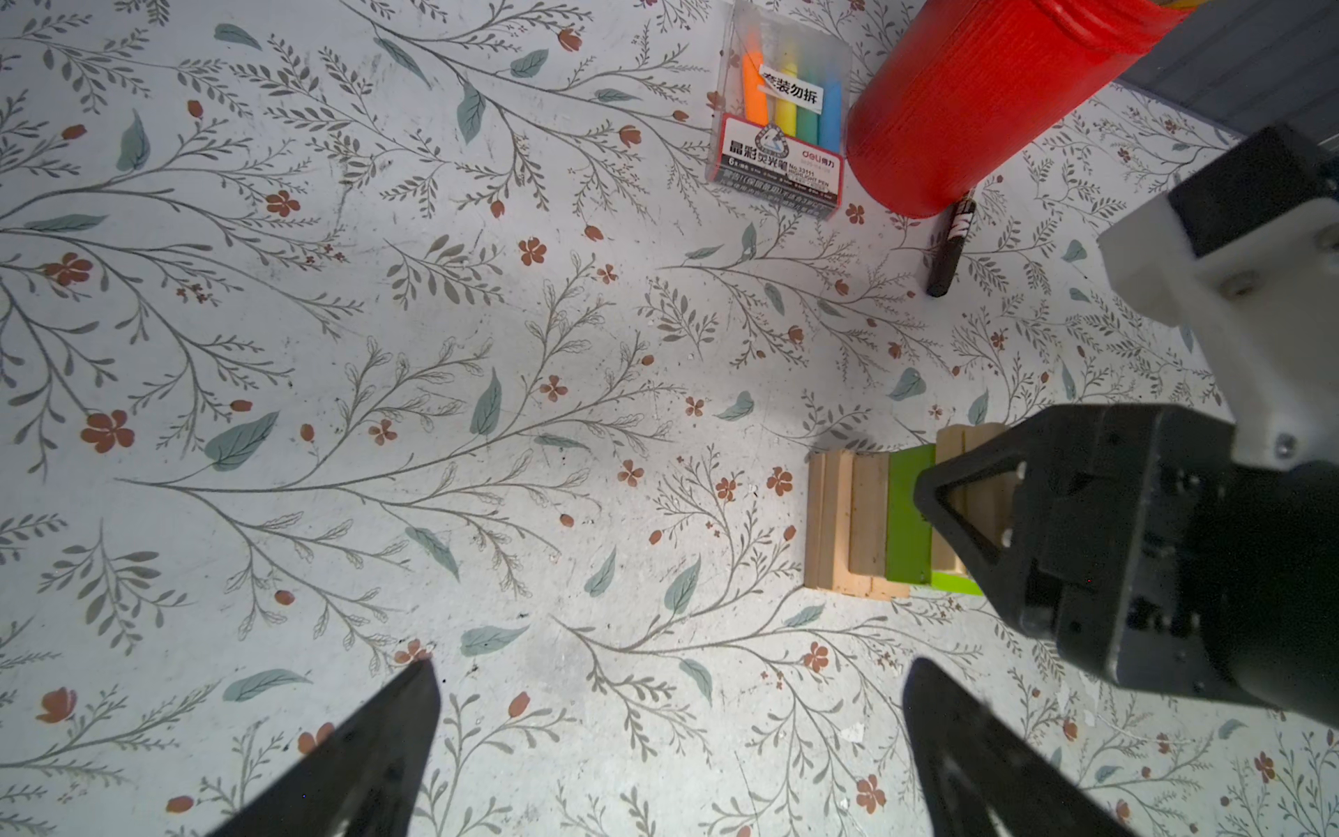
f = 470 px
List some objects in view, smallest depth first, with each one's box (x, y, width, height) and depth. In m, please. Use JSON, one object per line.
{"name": "wooden block", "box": [932, 423, 86, 154], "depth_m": 0.190}
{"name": "wooden block", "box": [848, 454, 41, 124], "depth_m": 0.244}
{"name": "wooden block", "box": [804, 451, 106, 149], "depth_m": 0.267}
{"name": "red cylindrical container", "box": [846, 0, 344, 218], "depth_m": 0.274}
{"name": "highlighter pen pack", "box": [706, 0, 146, 218], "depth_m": 0.332}
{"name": "black marker", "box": [926, 193, 50, 105], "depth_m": 0.345}

